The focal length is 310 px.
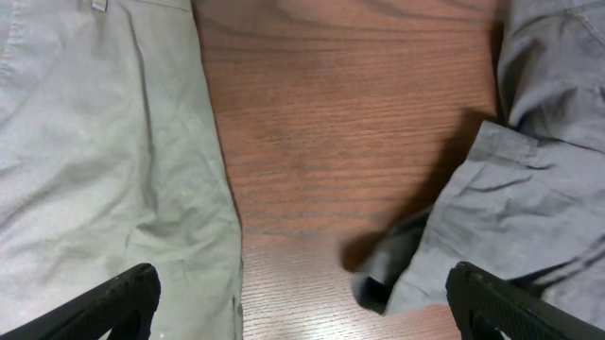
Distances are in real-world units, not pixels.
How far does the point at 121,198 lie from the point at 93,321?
22.7 cm

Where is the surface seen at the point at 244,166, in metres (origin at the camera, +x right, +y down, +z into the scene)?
(-0.064, -0.004, 0.318)

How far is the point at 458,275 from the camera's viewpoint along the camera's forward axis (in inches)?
3.59

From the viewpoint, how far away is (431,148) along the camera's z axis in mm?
343

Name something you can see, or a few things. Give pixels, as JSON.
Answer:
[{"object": "grey shorts", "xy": [539, 189]}]

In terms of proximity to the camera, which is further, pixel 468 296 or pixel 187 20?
pixel 187 20

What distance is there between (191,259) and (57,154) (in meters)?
0.143

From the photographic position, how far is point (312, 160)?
0.327m

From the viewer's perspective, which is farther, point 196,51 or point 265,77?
point 265,77

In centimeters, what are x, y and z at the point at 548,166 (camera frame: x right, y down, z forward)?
(24.0, -0.4, 30.1)

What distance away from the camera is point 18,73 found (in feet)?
0.840

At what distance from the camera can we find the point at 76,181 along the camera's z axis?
0.257 m

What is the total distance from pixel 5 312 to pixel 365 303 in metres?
0.303

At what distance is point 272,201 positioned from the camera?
0.319 metres

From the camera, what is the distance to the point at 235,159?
1.043 feet

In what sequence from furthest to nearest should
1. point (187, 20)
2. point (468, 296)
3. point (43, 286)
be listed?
1. point (187, 20)
2. point (43, 286)
3. point (468, 296)

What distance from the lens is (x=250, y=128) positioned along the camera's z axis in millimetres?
322

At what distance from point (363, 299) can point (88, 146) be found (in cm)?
28.4
